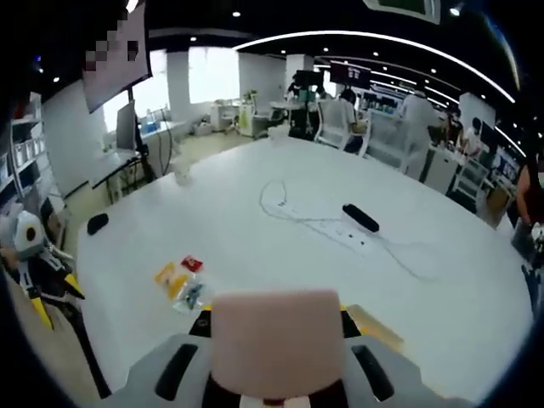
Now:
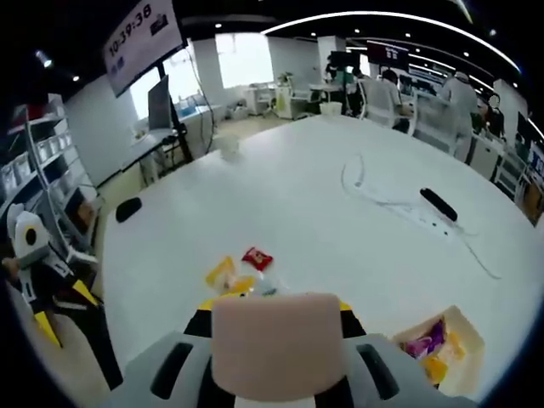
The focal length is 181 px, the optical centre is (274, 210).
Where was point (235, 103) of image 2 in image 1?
[199, 119]
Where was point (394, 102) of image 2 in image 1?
[349, 121]
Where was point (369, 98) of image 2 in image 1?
[325, 117]
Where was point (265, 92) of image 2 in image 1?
[229, 109]
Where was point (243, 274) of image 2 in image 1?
[179, 274]
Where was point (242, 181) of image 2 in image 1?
[188, 202]
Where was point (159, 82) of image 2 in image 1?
[127, 104]
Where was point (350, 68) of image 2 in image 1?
[314, 87]
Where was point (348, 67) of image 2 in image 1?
[313, 86]
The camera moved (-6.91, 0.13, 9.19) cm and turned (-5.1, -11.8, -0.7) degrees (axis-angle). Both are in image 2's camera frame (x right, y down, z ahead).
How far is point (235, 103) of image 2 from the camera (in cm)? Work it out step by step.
In image 1: (199, 119)
Lens distortion: too large to triangulate
Depth: about 423.9 cm
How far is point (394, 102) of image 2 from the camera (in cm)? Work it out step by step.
In image 1: (349, 121)
Lens distortion: too large to triangulate
Depth: about 121.6 cm
